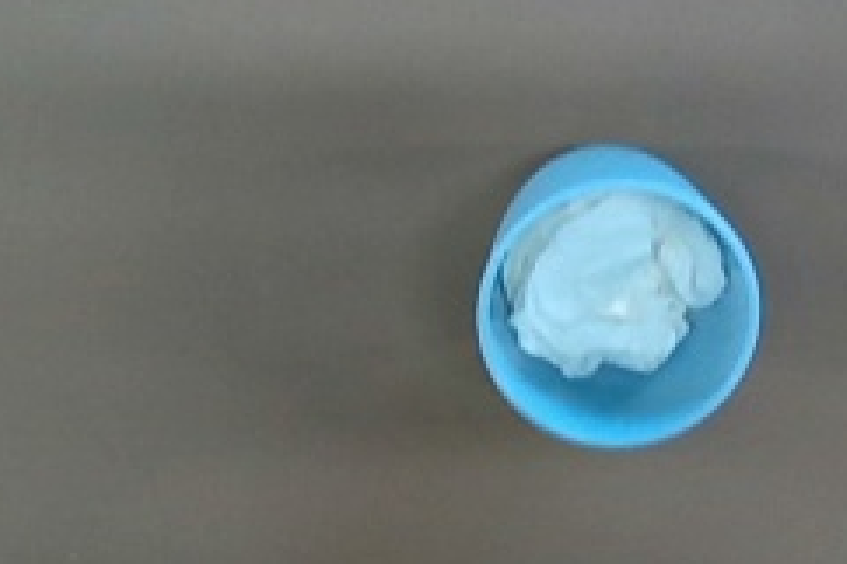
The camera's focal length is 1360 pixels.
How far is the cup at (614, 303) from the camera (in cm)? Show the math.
Actual size ≈ 8.5 cm
Edges: (513, 405), (711, 207)
Size in the image = √((711 − 513)² + (405 − 207)²) = 280 px
Distance = focal length × actual size ÷ size in the image = 1360 × 8.5 ÷ 280 = 41.3 cm
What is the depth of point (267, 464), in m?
0.500
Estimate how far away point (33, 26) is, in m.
0.446
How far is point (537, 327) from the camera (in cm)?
42.0
